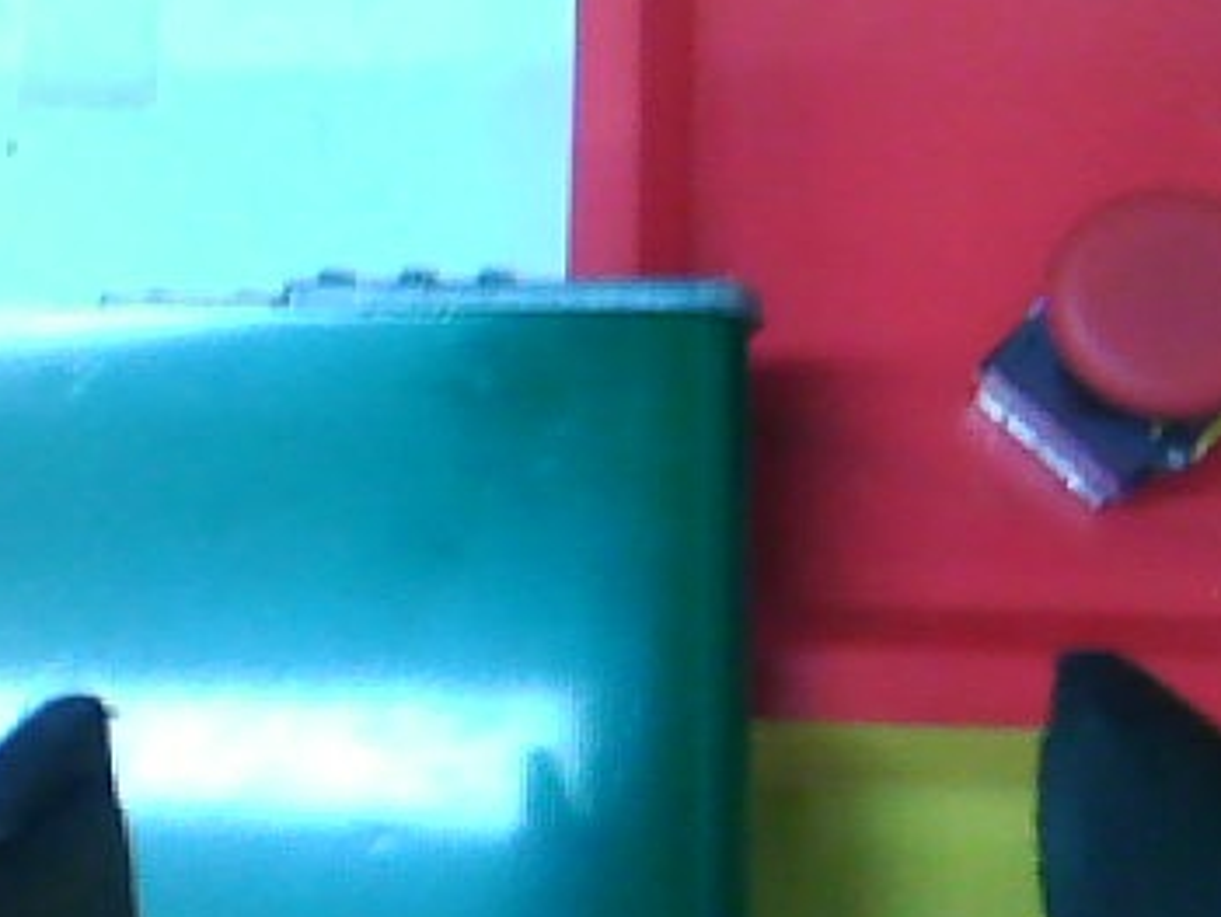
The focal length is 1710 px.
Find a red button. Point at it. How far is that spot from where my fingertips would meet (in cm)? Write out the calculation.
Where the fingertips would meet: at (608, 810), depth ≈ 11.7 cm
Red button: at (1170, 284), depth ≈ 27.0 cm
Ahead = object depth - fingertip depth = 27.0 - 11.7 = 15.3 cm
Right of the fingertips ≈ 9.2 cm
Down from the fingertips ≈ -4.1 cm
Distance = √(ahead² + right² + down²) = √(15.3² + 9.2² + (-4.1)²) = 18.3 cm
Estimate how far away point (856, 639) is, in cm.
31.5
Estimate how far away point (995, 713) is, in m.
0.303
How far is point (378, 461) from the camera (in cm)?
28.2
